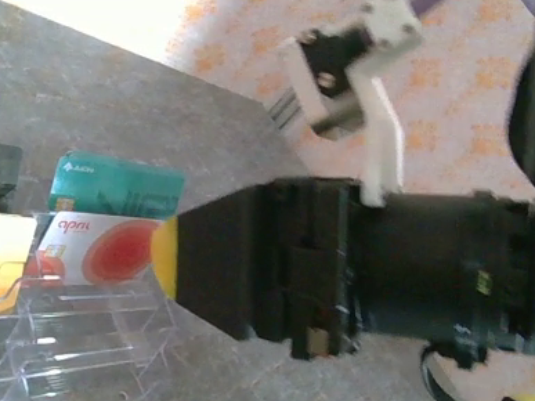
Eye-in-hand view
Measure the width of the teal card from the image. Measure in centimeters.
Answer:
about 3.3 cm
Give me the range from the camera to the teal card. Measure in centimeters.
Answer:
about 30.1 cm
